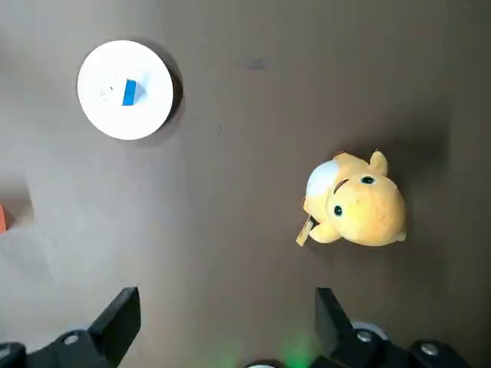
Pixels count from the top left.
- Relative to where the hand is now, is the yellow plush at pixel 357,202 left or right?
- Right
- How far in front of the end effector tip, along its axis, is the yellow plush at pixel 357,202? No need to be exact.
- 26 centimeters
